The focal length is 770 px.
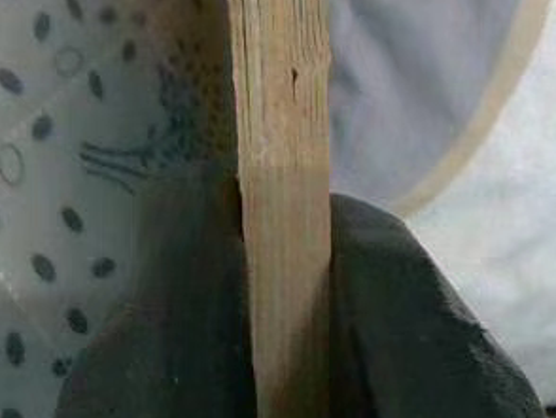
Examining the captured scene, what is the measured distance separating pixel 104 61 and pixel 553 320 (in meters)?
0.172

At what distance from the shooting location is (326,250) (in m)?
0.077

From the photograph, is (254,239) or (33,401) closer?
(254,239)

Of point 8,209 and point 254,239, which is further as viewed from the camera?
point 8,209

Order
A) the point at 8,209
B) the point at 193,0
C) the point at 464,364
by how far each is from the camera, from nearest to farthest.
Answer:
the point at 464,364 < the point at 8,209 < the point at 193,0

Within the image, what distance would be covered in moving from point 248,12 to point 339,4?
8.68 inches

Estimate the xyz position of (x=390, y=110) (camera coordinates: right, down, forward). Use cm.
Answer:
(4.0, -3.5, 27.5)

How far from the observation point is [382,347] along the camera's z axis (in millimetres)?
67

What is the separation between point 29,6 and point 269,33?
141mm

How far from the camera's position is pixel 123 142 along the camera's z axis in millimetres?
226

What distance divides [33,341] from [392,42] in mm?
163

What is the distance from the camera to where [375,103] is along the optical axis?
0.278 metres

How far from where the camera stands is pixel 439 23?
0.271m

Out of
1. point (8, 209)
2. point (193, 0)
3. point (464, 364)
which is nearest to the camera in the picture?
point (464, 364)

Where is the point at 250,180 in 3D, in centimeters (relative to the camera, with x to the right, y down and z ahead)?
(-0.3, -0.3, 7.7)

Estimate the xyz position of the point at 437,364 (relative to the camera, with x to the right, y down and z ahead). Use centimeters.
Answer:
(1.3, 1.3, 6.6)

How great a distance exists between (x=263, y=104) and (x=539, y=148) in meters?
0.199

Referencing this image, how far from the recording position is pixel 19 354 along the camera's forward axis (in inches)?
7.44

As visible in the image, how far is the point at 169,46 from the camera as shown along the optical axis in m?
0.248

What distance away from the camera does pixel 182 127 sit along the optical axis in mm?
250

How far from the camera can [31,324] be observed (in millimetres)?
192

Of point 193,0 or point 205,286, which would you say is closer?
point 205,286

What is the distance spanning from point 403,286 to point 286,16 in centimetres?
3.1
